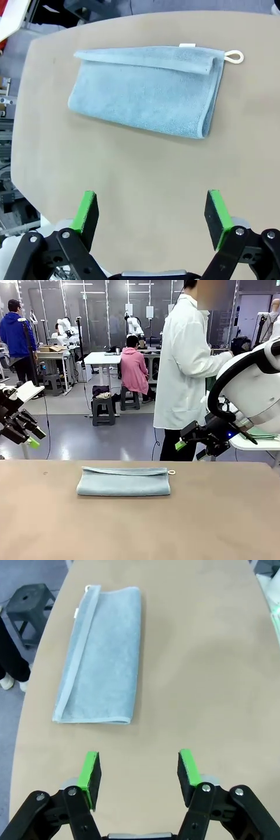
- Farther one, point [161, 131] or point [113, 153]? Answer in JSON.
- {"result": "point [113, 153]"}
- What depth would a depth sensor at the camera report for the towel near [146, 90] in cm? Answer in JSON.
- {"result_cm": 38.8}
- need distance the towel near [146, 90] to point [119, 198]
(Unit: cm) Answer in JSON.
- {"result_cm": 22.4}
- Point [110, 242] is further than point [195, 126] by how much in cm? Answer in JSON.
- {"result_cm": 13.3}
